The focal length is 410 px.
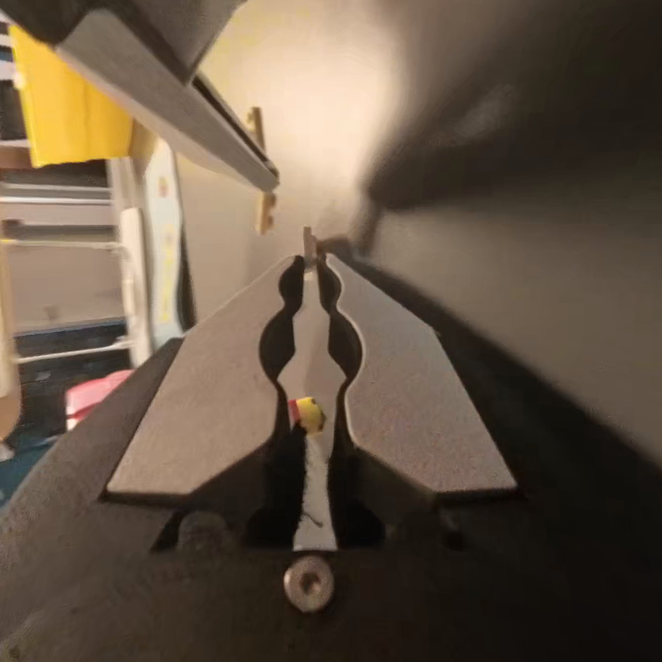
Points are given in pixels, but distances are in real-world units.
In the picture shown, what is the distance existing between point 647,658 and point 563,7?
4.05 inches

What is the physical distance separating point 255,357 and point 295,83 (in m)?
0.126

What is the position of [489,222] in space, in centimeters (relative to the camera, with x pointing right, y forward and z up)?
(3.7, 9.6, 2.6)

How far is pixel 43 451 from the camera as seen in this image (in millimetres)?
4284

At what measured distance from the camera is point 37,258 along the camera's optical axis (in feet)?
11.948

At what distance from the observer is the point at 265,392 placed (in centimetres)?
8.2

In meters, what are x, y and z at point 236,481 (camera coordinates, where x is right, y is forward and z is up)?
(-0.015, 0.068, -0.024)

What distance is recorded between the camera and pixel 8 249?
139.08 inches

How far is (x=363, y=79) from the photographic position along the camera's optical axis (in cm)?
12.5

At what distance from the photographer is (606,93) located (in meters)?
0.073

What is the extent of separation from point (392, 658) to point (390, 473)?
0.083 feet

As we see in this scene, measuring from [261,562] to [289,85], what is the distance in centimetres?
16.9

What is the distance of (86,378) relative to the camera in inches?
159.50

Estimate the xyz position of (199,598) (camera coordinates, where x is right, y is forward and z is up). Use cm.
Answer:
(-1.6, 5.1, -3.1)

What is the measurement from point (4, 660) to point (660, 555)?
9.8cm

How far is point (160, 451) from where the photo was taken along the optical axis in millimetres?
71

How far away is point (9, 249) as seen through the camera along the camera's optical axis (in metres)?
3.533
